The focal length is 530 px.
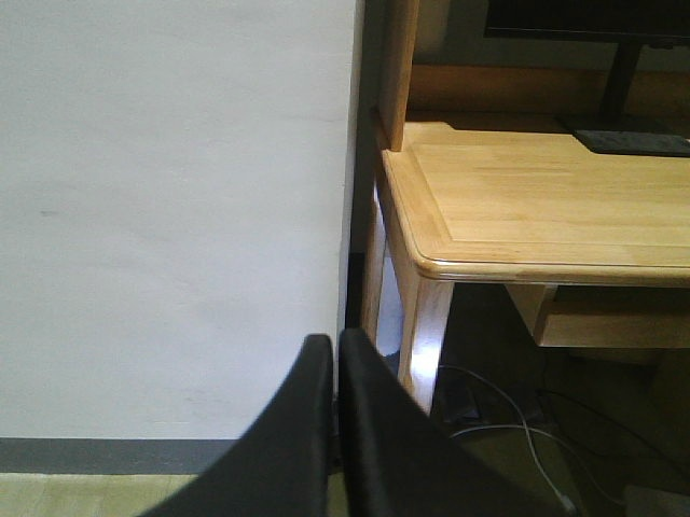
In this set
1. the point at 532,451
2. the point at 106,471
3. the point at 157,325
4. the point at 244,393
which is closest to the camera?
the point at 157,325

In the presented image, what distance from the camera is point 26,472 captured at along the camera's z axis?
1.106m

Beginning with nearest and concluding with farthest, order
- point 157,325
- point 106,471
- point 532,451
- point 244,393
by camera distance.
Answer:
1. point 157,325
2. point 244,393
3. point 106,471
4. point 532,451

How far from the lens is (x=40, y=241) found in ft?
2.726

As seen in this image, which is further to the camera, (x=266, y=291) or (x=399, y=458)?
(x=266, y=291)

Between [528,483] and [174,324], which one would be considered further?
[528,483]

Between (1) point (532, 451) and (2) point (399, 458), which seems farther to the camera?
(1) point (532, 451)

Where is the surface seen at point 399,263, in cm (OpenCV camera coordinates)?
(8.2, 3.0, 64.3)

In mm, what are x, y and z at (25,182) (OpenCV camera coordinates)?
(-446, -82, 777)

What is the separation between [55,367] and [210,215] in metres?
0.439

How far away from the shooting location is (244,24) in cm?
67.6

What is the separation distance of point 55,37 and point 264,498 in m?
0.757

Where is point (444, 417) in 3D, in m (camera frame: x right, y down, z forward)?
(0.277, 0.441, 1.315)

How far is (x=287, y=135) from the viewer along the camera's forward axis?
2.473 ft

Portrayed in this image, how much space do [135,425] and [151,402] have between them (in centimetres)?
7.9

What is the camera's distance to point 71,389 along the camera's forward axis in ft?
3.275

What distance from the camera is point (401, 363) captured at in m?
0.651

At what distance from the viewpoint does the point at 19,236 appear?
0.825 metres

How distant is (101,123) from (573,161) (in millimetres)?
668

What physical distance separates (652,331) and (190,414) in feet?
2.679

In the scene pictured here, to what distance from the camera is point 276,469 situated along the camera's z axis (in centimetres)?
6.8

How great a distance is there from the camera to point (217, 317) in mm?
922

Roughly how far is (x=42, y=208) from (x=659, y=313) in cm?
82.6
